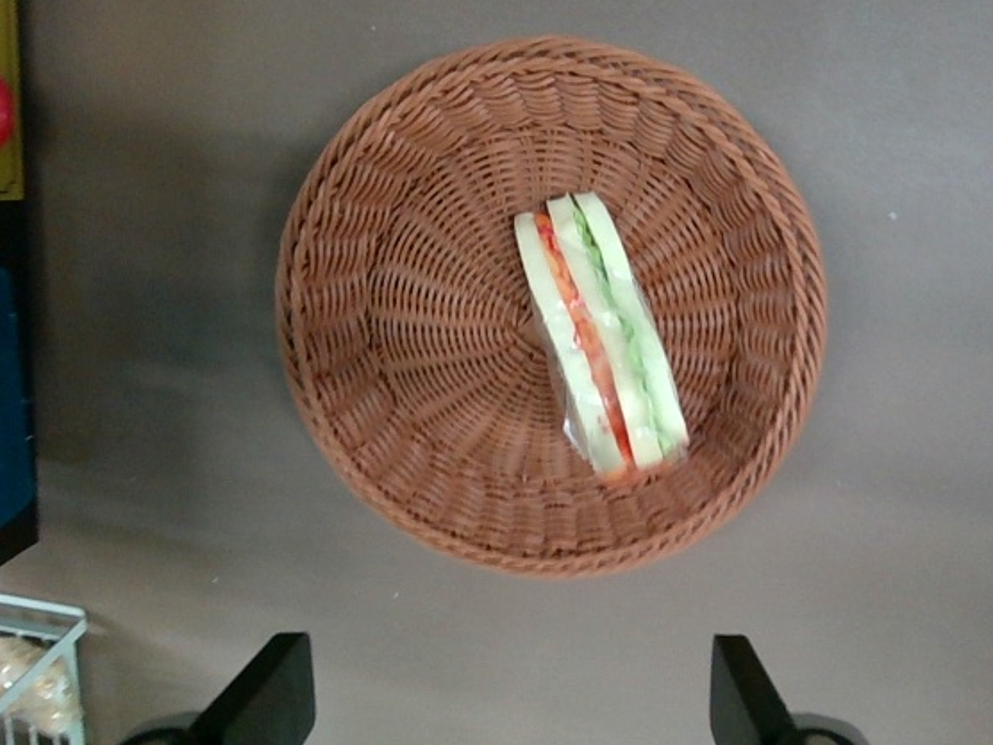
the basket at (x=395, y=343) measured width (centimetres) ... 28.6
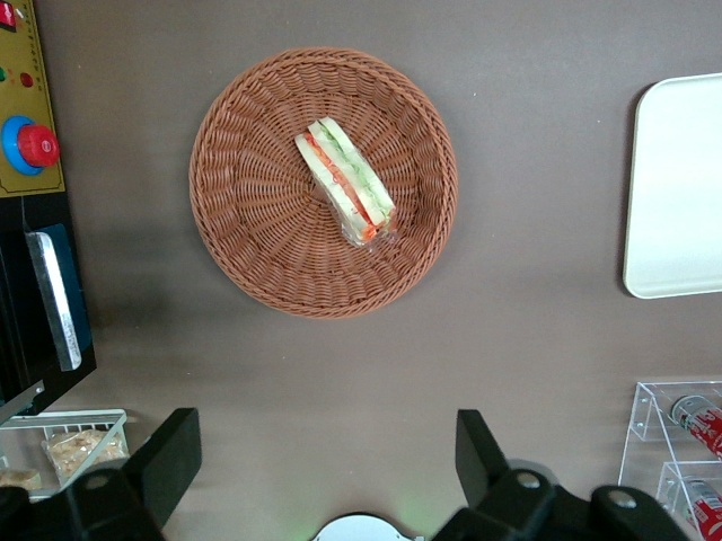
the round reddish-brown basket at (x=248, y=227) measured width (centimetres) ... 29.0
